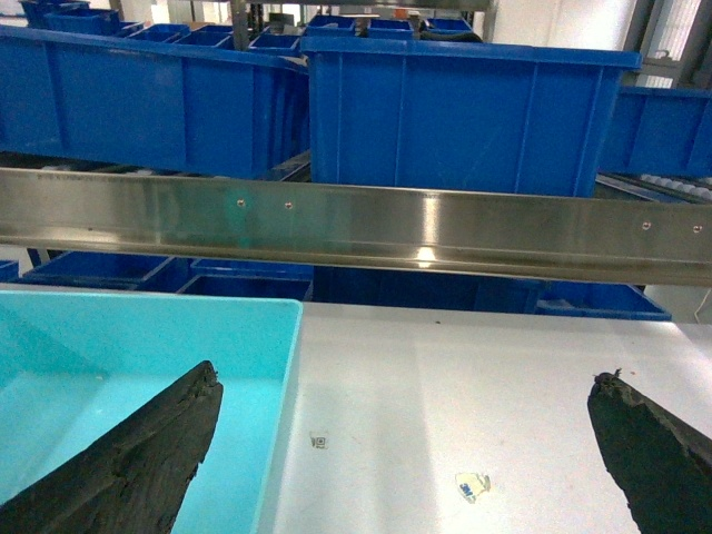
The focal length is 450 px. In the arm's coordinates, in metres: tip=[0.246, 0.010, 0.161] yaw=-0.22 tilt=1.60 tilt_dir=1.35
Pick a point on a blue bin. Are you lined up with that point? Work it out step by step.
Blue bin: at (483, 117)
Spot straight below the gripper: below the image
Offset right in the image ≈ 0.110 m
Offset up in the image ≈ 0.429 m
Image right, in the arm's axes = (cos(yaw), sin(yaw)) = (cos(-0.22), sin(-0.22)) = (0.976, -0.218)
Image up, in the arm's axes = (-sin(yaw), cos(yaw)) = (0.218, 0.976)
Move = offset right * image right + offset up * image up = 0.110 * (0.976, -0.218) + 0.429 * (0.218, 0.976) = (0.201, 0.395) m
Target = tip + move = (0.246, 0.010) + (0.201, 0.395) = (0.447, 0.405) m
Length of the move = sqrt(0.201^2 + 0.395^2) = 0.443 m
Lined up (within 0.02 m)? 0.443 >= 0.02, so no
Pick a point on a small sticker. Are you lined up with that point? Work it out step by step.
Small sticker: at (473, 484)
Spot straight below the gripper: below the image
Offset right in the image ≈ 0.086 m
Offset up in the image ≈ 0.170 m
Image right, in the arm's axes = (cos(yaw), sin(yaw)) = (cos(-0.22), sin(-0.22)) = (0.976, -0.218)
Image up, in the arm's axes = (-sin(yaw), cos(yaw)) = (0.218, 0.976)
Move = offset right * image right + offset up * image up = 0.086 * (0.976, -0.218) + 0.170 * (0.218, 0.976) = (0.121, 0.147) m
Target = tip + move = (0.246, 0.010) + (0.121, 0.147) = (0.367, 0.157) m
Length of the move = sqrt(0.121^2 + 0.147^2) = 0.190 m
Lined up (within 0.02 m)? 0.190 >= 0.02, so no
